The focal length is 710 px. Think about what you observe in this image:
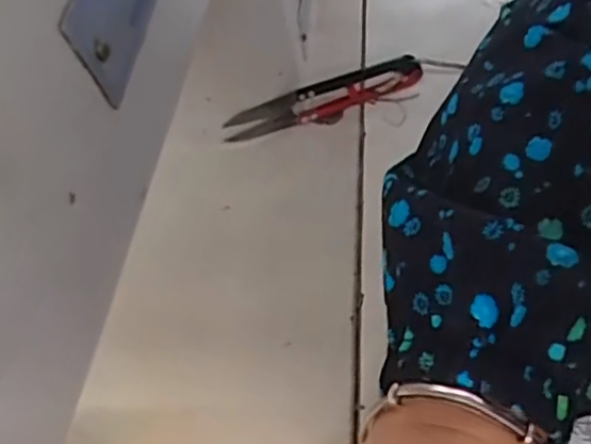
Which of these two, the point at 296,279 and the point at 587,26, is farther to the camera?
the point at 296,279

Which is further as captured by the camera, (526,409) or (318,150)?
(318,150)

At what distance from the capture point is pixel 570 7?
285 mm

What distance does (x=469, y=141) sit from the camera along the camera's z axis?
11.30 inches

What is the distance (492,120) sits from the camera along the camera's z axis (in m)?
0.284

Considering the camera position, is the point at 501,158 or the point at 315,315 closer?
the point at 501,158

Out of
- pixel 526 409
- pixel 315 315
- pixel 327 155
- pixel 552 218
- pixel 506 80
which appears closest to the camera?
pixel 526 409

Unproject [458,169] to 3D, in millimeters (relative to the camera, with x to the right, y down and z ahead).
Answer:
(67, -21, 289)

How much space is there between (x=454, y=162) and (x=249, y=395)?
0.425 ft

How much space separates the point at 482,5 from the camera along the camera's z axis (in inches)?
16.69

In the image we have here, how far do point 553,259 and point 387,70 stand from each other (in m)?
0.170

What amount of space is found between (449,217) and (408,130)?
130 millimetres

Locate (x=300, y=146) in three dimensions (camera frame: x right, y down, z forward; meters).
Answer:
(0.003, -0.040, 0.370)

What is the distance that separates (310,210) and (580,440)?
0.156 m

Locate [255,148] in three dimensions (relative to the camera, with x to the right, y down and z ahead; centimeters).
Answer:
(-2.1, -3.8, 36.4)

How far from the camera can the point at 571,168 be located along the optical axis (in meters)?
0.260

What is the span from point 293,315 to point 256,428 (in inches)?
2.09

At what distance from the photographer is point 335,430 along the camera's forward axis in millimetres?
283

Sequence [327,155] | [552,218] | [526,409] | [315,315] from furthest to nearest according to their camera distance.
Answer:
1. [327,155]
2. [315,315]
3. [552,218]
4. [526,409]

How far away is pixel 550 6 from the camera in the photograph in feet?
0.974

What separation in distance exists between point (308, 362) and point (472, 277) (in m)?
0.093

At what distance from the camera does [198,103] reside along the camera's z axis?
34.7 centimetres

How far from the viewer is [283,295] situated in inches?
12.85
